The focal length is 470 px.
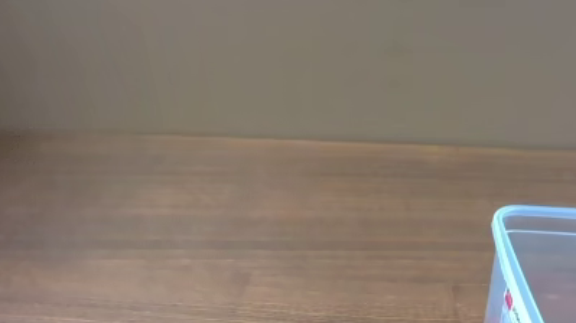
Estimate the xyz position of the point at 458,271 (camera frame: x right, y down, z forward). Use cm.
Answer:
(14.4, 9.3, 38.1)

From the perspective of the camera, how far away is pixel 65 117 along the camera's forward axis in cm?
68.7

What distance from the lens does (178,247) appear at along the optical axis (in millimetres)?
426

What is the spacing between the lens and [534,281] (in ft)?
0.956

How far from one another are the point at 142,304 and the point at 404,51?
1.368ft

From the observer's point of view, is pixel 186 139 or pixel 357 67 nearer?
pixel 357 67

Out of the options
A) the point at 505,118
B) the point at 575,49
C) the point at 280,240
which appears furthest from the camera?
the point at 505,118

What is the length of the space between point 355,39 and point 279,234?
27.5cm

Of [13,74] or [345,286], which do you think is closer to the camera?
[345,286]

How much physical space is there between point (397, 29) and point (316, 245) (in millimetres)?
298

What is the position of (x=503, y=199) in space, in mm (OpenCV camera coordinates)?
(231, 41, 486)

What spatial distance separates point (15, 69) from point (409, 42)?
52.3cm

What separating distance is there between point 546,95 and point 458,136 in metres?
0.118

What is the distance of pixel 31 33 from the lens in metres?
0.640

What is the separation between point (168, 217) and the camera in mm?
473

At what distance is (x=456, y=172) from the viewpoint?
54.5cm

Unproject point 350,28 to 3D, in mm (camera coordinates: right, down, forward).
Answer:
(76, -161, 578)

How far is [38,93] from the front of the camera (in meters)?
0.676

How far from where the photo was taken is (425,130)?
618 millimetres

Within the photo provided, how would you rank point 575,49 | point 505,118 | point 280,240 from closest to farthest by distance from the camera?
point 280,240 → point 575,49 → point 505,118

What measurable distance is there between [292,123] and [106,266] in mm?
319

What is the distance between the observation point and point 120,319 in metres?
0.347

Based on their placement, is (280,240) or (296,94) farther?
(296,94)
